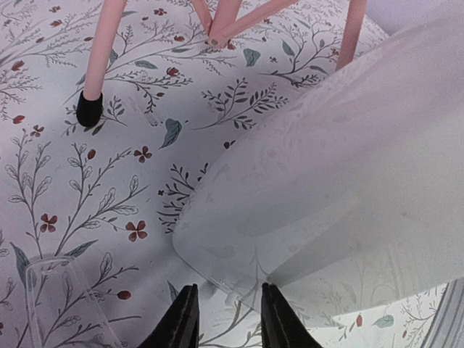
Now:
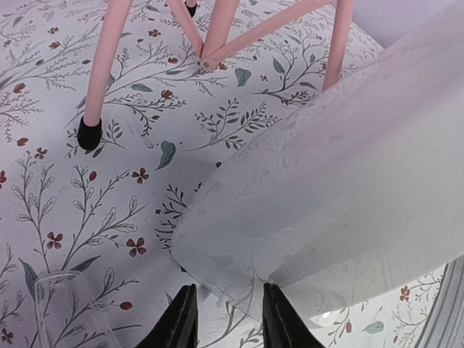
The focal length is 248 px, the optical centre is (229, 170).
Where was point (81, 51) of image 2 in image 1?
[83, 28]
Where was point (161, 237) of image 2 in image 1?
[163, 220]
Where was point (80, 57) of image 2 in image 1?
[82, 34]
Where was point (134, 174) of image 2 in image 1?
[136, 152]
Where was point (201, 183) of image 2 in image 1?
[208, 163]
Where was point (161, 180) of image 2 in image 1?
[165, 160]
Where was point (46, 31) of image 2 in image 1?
[48, 10]
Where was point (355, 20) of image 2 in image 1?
[366, 10]
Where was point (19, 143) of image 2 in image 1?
[15, 121]
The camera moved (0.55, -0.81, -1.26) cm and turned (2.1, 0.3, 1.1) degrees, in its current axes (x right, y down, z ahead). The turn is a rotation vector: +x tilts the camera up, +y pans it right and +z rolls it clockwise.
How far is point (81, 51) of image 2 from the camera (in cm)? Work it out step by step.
In image 1: (83, 28)
Lens distortion: too large to triangulate
Estimated depth ~ 22.5 cm
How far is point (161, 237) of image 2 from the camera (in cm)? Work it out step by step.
In image 1: (163, 220)
Lens distortion: small
Corrected for the turn = (163, 220) rotated by (-2.1, -0.3, -1.1) degrees = (162, 231)
Shift in y = 231 - 237 = -6 px, too small to triangulate
Estimated depth ~ 16.6 cm
